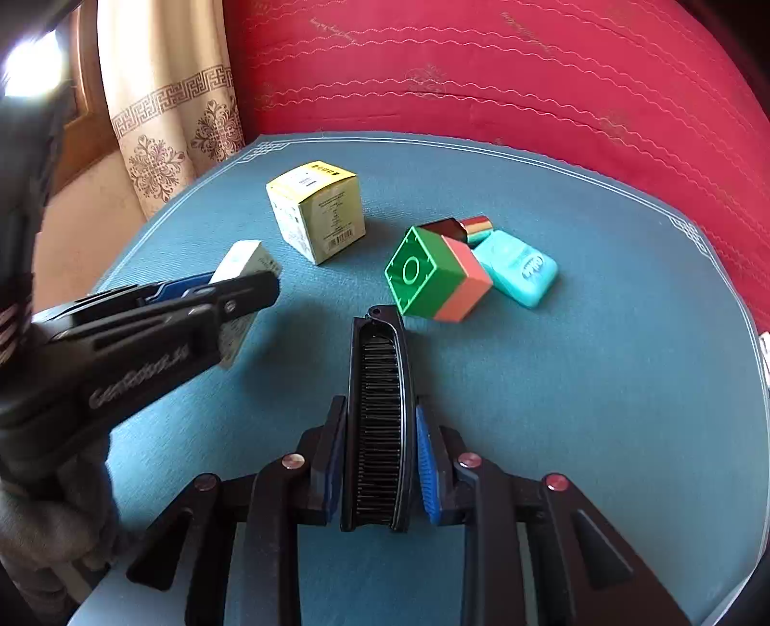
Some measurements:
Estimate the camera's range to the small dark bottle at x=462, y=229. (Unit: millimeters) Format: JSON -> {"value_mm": 174}
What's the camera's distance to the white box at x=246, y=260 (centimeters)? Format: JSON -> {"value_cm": 13.3}
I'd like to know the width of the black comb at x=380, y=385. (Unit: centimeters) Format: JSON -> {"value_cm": 2.6}
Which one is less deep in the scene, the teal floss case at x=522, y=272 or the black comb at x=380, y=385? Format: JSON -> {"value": "black comb"}
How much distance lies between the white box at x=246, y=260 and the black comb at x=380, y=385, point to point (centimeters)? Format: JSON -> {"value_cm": 8.8}
